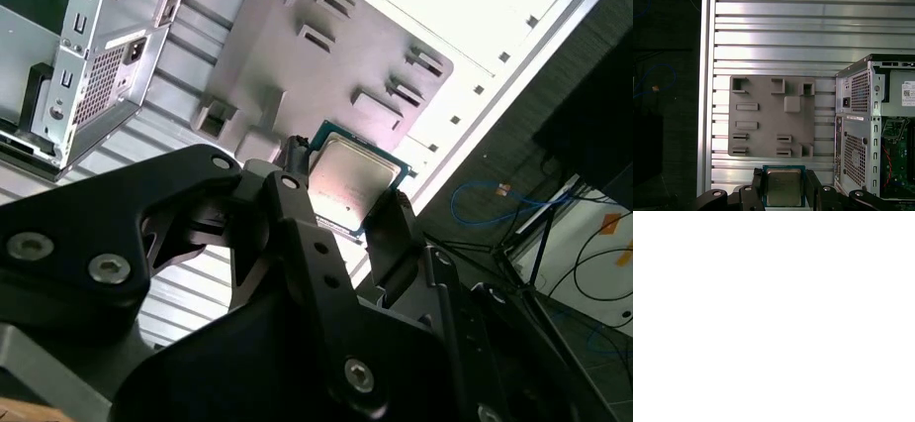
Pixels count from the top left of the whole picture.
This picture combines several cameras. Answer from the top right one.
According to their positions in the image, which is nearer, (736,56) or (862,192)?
(862,192)

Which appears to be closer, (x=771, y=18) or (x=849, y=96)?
(x=849, y=96)

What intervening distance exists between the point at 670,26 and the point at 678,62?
0.283 meters

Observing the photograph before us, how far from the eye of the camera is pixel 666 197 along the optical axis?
51.17 inches

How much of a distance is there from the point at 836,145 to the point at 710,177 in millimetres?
333

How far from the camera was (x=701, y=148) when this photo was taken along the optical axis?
45.3 cm

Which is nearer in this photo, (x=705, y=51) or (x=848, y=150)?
(x=848, y=150)

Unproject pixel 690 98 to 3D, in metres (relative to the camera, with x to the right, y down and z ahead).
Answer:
(-0.625, -0.071, 1.302)

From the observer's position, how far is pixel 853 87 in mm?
372

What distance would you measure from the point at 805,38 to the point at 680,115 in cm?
117.9

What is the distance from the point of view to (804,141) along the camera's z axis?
0.442 m

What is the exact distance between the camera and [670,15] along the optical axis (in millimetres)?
1314

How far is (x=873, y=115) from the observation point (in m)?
0.276

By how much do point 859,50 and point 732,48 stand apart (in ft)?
1.086

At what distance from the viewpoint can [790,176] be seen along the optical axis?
14.7cm

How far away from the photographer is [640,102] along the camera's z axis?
1303 mm

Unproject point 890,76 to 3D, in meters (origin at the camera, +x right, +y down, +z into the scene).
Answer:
(0.196, -0.052, 0.290)
